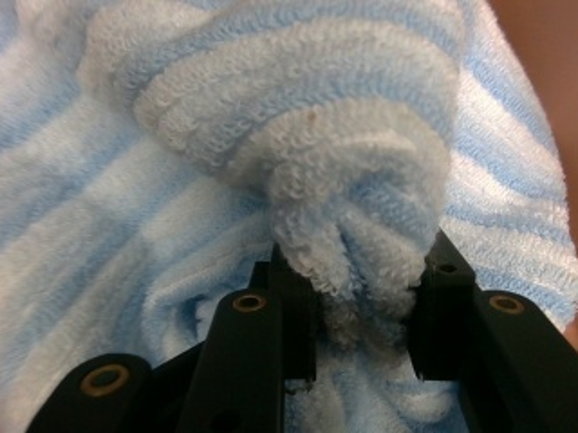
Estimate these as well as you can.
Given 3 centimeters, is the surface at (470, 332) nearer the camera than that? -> No.
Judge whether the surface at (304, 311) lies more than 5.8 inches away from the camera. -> No.
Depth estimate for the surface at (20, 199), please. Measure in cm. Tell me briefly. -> In camera coordinates, the surface at (20, 199) has a depth of 12.2 centimeters.
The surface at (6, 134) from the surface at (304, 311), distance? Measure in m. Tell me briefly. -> From the surface at (6, 134) to the surface at (304, 311) it is 0.108 meters.
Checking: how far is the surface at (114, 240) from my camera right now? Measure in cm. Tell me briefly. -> The distance between the lens and the surface at (114, 240) is 12.0 centimeters.
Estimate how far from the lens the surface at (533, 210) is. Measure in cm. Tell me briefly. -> Relative to the camera, the surface at (533, 210) sits at a depth of 10.5 centimeters.
